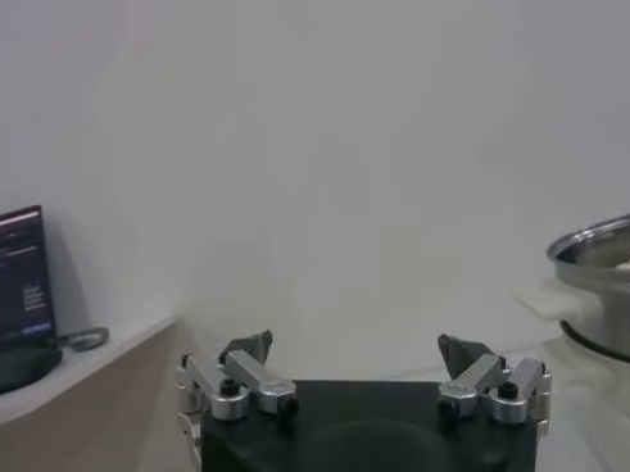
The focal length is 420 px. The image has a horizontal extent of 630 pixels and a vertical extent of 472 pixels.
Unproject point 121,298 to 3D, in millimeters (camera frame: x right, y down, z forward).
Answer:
(-383, 123, 858)

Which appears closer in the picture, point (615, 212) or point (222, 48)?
point (615, 212)

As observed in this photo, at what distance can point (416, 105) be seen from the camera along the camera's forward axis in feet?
2.282

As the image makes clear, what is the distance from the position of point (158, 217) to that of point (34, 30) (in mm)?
430

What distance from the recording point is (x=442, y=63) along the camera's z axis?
2.231 ft

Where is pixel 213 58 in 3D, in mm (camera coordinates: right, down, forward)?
(-180, -317, 766)

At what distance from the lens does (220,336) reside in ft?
2.692

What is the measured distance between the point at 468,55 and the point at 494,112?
10.0 centimetres

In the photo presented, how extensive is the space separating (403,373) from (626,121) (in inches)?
21.49

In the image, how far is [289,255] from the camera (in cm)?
77.2

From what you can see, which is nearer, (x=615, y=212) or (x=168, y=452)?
(x=615, y=212)

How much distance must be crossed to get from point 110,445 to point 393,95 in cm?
89.9

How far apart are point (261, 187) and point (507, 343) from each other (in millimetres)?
510

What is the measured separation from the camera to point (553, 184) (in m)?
0.658

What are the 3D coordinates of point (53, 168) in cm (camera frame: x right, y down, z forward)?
(-51.5, -13.3, 86.1)

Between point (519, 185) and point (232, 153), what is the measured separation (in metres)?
0.497

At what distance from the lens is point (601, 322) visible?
32.1cm

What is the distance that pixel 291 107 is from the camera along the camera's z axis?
74.2 centimetres

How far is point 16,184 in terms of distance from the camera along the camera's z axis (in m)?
0.883

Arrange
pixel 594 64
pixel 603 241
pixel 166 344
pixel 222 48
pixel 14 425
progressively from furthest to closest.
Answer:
pixel 14 425
pixel 166 344
pixel 222 48
pixel 594 64
pixel 603 241

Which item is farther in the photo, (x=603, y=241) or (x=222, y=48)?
(x=222, y=48)

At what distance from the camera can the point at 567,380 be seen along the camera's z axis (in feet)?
1.138

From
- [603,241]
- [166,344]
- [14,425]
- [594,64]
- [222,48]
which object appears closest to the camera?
[603,241]
